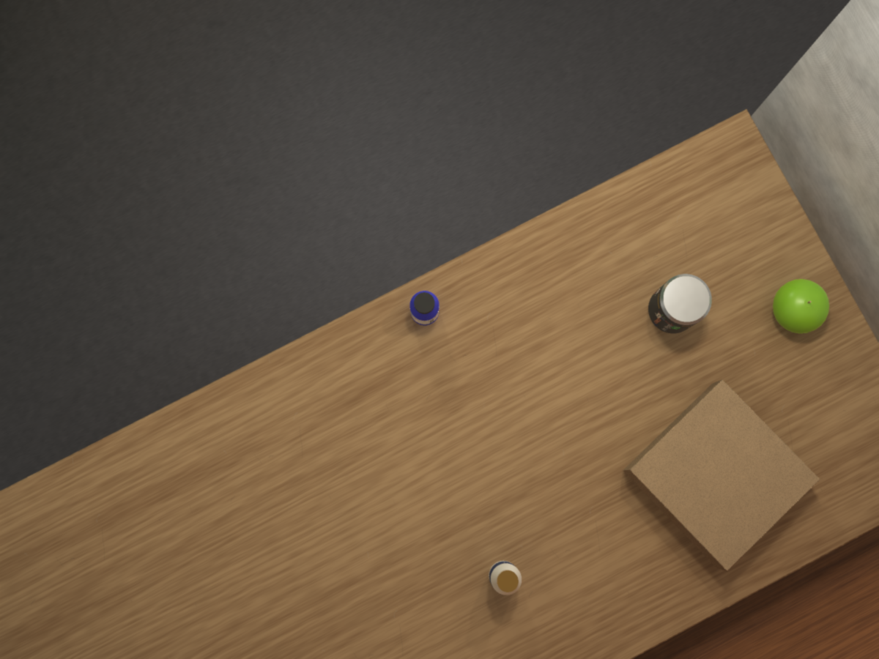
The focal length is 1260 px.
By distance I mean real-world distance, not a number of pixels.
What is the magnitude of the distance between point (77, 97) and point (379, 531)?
140.4 centimetres

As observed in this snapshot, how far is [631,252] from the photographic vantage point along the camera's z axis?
1.913m

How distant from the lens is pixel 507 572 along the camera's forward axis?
1.745 m

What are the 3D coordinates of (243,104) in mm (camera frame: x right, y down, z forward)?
(-430, -495, 2762)

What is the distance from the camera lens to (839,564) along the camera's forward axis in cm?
195.8

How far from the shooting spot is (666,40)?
2.783m

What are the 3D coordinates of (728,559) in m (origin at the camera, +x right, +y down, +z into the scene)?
(0.411, 0.327, 1.790)

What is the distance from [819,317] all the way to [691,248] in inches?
8.51

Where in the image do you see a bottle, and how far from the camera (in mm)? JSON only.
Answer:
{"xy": [424, 307], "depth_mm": 1809}

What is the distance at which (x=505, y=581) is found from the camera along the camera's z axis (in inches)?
68.63

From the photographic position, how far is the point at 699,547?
1.836 metres

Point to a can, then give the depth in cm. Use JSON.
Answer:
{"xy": [680, 304], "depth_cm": 179.2}

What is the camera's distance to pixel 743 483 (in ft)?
5.915

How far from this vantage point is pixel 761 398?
1.886 meters

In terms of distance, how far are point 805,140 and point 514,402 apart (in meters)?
0.608

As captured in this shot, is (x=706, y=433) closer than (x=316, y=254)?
Yes

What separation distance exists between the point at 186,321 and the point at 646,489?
1246mm

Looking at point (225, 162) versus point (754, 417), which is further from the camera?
point (225, 162)
